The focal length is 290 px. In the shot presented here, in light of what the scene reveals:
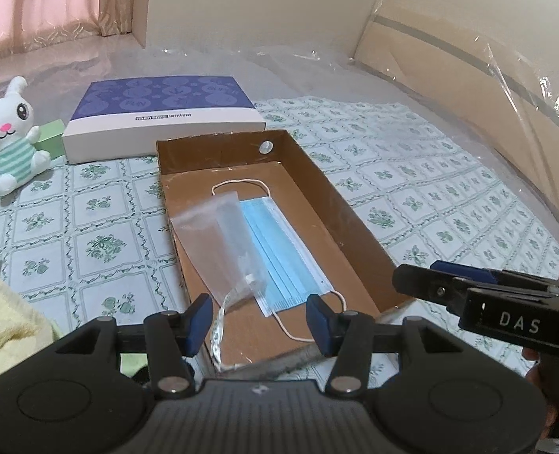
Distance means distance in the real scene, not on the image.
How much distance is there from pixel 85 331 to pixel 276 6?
5.041 ft

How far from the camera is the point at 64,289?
0.26m

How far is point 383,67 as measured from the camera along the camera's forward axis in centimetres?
143.3

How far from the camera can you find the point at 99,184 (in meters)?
0.39

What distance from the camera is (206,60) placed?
0.93 m

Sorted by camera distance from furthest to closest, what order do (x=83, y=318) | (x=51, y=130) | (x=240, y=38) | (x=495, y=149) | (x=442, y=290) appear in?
(x=240, y=38) → (x=495, y=149) → (x=51, y=130) → (x=83, y=318) → (x=442, y=290)

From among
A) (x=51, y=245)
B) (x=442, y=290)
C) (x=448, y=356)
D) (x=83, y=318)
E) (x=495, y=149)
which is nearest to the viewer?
(x=448, y=356)

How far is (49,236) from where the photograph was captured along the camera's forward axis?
30.4 cm

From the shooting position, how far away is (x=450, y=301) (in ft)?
0.46

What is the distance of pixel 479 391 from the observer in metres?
0.05

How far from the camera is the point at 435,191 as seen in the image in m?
0.59

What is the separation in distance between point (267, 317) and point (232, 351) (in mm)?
54

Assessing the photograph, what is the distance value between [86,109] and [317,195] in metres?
0.45

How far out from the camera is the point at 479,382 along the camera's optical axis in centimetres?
5.2

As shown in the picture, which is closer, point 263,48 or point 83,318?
point 83,318

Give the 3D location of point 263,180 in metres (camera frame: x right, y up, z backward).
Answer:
(-0.025, 0.075, -0.467)

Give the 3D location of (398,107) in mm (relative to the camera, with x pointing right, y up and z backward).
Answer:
(462, 453, -997)

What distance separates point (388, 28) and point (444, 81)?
19.12 inches

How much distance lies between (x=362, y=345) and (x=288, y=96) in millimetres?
805

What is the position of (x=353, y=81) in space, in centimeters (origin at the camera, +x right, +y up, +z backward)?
(31.8, 61.0, -110.3)

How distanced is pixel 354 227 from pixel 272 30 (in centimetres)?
130.9

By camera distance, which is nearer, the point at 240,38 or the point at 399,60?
the point at 240,38

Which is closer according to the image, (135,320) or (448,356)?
(448,356)
